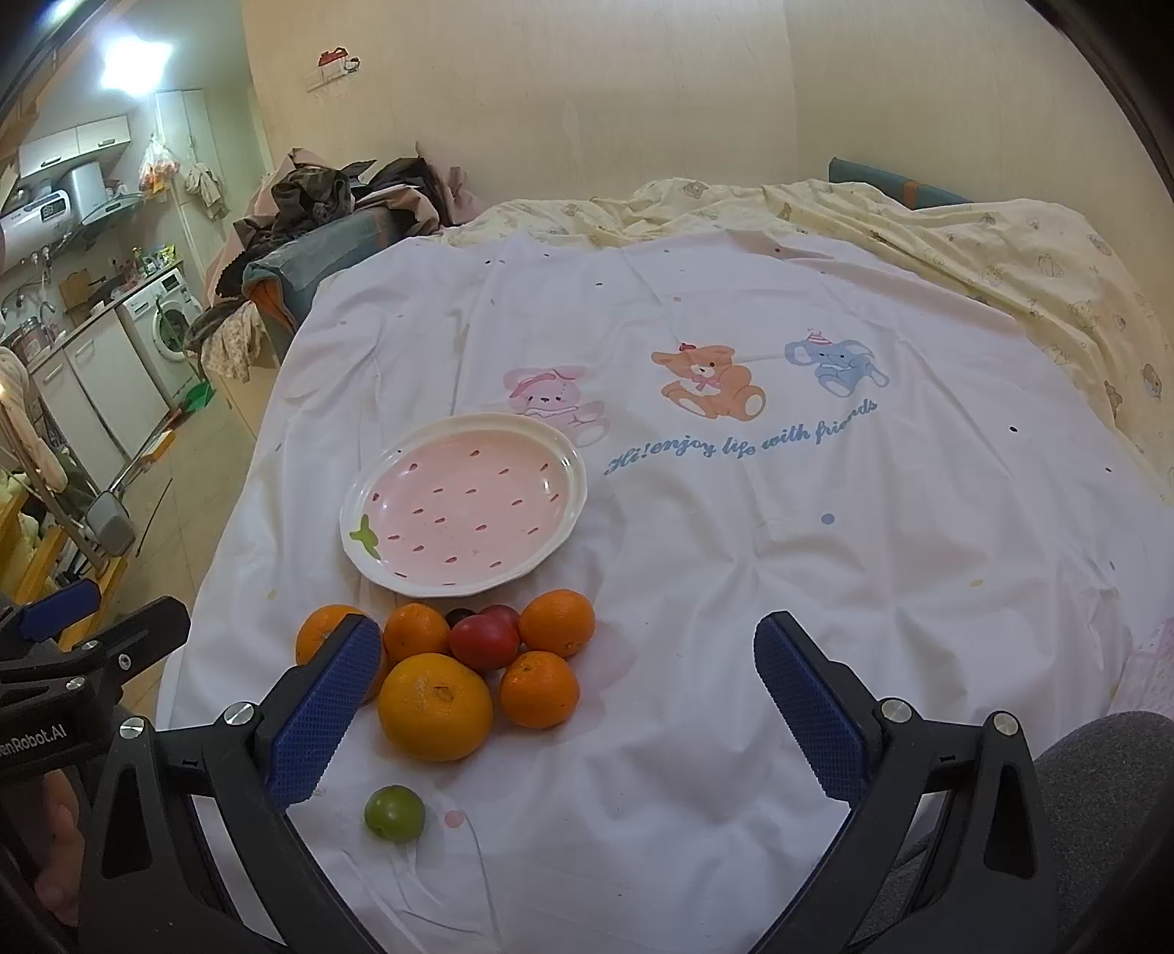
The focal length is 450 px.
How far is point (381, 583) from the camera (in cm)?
28.1
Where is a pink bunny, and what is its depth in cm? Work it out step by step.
Position in the image: (548, 395)
Opposite edges: (511, 409), (603, 404)
Span in pixels = √((603 − 511)² + (409 − 404)²) = 92 px
Physical span ≈ 9.2 cm
Distance from the camera = focal length × physical span / span in pixels = 450 × 9.2 / 92 = 45.0 cm
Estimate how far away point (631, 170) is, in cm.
137.8
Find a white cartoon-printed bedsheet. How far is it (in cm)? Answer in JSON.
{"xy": [805, 428], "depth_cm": 36.5}
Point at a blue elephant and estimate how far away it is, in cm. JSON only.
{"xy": [845, 362], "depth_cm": 42.2}
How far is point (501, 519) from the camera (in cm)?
35.3
